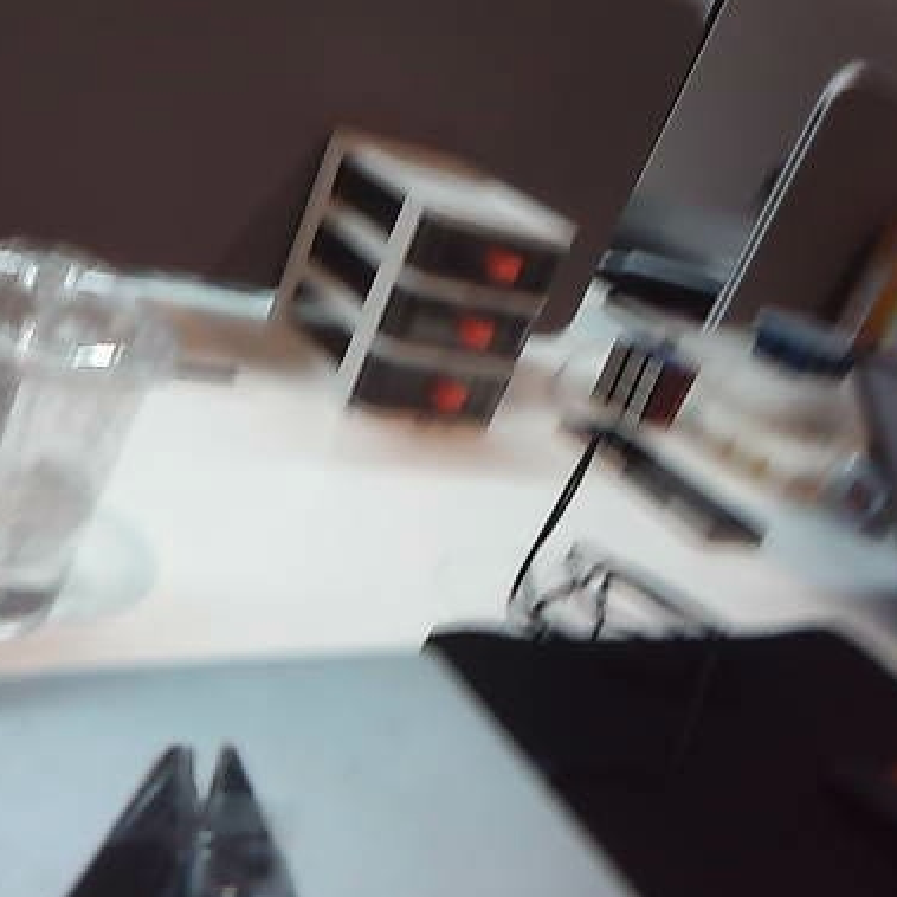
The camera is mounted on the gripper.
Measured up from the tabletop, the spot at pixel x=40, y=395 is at 10.9 cm.
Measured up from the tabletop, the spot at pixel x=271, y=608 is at 0.0 cm.
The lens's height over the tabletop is 27.2 cm.
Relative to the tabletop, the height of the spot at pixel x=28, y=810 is 2.0 cm.
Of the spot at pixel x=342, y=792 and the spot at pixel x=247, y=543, the spot at pixel x=247, y=543 is lower.
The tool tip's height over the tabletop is 20.3 cm.
